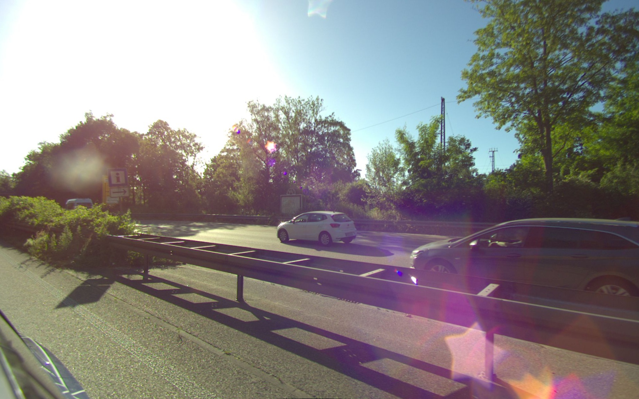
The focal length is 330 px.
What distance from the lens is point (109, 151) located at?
56.2m

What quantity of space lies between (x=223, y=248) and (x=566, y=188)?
16.0 metres

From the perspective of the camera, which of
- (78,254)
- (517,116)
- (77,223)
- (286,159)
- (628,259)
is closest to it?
(628,259)

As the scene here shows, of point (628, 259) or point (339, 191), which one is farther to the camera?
point (339, 191)

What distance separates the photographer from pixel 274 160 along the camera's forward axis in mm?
32783

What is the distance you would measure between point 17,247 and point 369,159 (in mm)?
18700

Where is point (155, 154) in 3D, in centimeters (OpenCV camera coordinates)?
(-2454, -658, 5132)

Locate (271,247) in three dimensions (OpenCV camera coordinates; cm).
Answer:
(-181, 202, 1406)

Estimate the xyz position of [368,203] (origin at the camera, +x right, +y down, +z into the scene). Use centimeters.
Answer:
(406, 36, 2494)

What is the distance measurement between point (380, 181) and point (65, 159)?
5291cm

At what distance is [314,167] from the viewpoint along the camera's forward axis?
42078mm

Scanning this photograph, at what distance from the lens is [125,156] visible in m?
57.9

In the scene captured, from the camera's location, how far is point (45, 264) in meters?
8.59

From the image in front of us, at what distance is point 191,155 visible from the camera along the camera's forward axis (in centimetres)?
5611

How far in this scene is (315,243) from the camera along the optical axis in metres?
14.4

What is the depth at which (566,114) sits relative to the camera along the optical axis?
1509cm

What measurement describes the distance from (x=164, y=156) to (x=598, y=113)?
49.0 m

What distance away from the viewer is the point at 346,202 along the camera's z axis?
2719cm

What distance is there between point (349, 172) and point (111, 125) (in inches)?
1704

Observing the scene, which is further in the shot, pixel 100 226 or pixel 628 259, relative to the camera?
pixel 100 226

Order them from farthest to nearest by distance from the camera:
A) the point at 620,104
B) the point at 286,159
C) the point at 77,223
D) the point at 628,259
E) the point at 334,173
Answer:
the point at 334,173 → the point at 286,159 → the point at 620,104 → the point at 77,223 → the point at 628,259

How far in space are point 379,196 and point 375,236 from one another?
12.0 meters
